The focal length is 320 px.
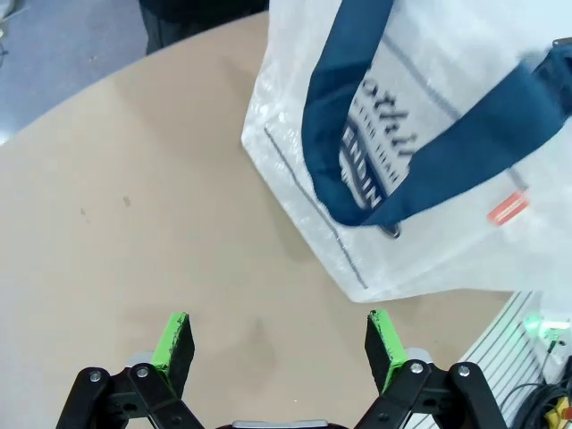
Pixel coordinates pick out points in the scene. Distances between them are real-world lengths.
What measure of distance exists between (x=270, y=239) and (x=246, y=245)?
1.12 inches

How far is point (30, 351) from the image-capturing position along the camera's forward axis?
0.926 ft

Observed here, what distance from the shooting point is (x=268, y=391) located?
33.0cm

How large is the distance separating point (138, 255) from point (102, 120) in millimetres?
192

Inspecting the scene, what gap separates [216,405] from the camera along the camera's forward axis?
1.036ft

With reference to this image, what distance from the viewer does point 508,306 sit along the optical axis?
41.8 cm

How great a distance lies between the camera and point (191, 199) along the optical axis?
0.36 meters

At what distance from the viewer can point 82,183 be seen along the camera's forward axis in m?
0.34

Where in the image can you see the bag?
(465, 242)

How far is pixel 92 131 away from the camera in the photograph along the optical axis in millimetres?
353

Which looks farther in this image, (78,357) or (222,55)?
(222,55)

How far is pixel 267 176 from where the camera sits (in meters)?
0.37

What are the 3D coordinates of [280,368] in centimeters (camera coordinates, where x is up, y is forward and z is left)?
(-15.3, 33.8, 1.4)

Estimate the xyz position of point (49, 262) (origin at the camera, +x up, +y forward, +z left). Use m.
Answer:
(-0.037, 0.313, 0.294)

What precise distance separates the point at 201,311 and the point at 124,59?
1481 mm

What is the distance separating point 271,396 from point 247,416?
0.04 meters
